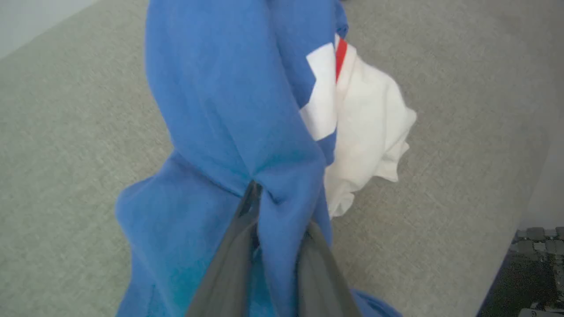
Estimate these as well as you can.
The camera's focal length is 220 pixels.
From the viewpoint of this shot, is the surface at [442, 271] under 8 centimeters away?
no
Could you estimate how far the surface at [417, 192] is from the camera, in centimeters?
I'd estimate 14.1 centimeters.
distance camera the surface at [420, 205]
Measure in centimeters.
Roughly 13.9 centimeters.
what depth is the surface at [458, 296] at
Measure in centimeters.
Looks like 12.4 centimeters.
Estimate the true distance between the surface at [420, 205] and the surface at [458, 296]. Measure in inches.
Roughly 2.2 inches in a straight line.
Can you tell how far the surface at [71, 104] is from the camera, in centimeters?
Its depth is about 16.3 centimeters.
